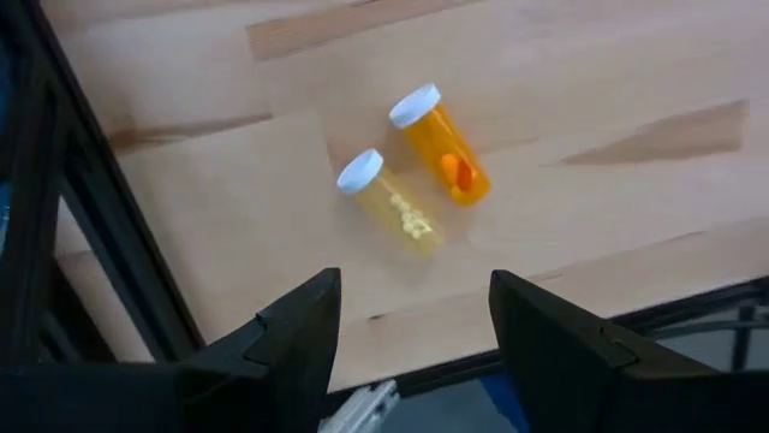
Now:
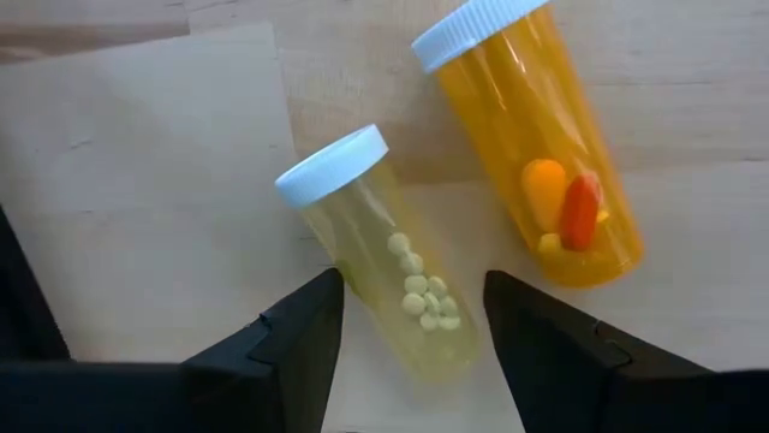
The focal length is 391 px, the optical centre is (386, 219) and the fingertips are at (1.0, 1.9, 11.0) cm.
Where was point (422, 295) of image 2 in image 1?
[411, 222]
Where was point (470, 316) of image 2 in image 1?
[435, 226]
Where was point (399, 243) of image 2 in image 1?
[396, 199]
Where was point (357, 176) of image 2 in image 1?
[375, 174]
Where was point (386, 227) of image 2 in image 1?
[388, 194]
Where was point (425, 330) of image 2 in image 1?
[412, 237]
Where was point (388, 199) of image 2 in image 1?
[390, 181]
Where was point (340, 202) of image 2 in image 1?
[370, 188]
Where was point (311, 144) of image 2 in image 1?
[339, 161]
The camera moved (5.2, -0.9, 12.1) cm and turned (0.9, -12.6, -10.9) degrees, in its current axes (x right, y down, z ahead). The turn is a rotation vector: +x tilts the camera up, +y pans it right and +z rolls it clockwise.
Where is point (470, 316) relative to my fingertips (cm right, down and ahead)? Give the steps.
In image 1: (435, 226)
Lens distortion: small
Without the rotation = (435, 226) rotated by (-0.9, 12.6, 10.9) degrees = (523, 251)
Disparity in y = 251 - 316 = -65 px
Pixels from centre = 251 - 219 = 32 px
Depth = (focal length * move down - pixels from centre * move ahead) / disparity = (391 * (-0.9) - 32 * 12.1) / (-65) = (-351.9 - 387.2) / (-65) = -739.1 / (-65) = 11.4 cm
Right of the camera = (x - centre x) * depth / focal length = (470 - 386) * 11.4 / 391 = 2.4 cm
Down from the camera = (y - centre y) * depth / focal length = (316 - 219) * 11.4 / 391 = 2.8 cm
From the fingertips = (right, down, depth) - fingertips = (2.4, 2.8, 11.4) - (1.0, 1.9, 11.0) = (1.4, 0.9, 0.4) cm
Between the fingers? maybe
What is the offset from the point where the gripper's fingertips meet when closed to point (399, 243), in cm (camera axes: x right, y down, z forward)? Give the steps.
In image 1: (396, 199)
Lens distortion: small
Without the rotation = (396, 199) rotated by (-0.9, 12.6, 10.9) degrees = (487, 215)
Disparity in x = 487 - 399 = 88 px
Pixels from centre = 487 - 386 = 101 px
Depth = (focal length * move right - pixels from centre * move ahead) / disparity = (391 * 5.2 - 101 * 12.1) / 88 = (2033.2 - 1222.1) / 88 = 811.1 / 88 = 9.2 cm
Right of the camera = (x - centre x) * depth / focal length = (399 - 386) * 9.2 / 391 = 0.3 cm
Down from the camera = (y - centre y) * depth / focal length = (243 - 219) * 9.2 / 391 = 0.6 cm
From the fingertips = (right, down, depth) - fingertips = (0.3, 0.6, 9.2) - (1.0, 1.9, 11.0) = (-0.7, -1.3, -1.8) cm
Between the fingers? no
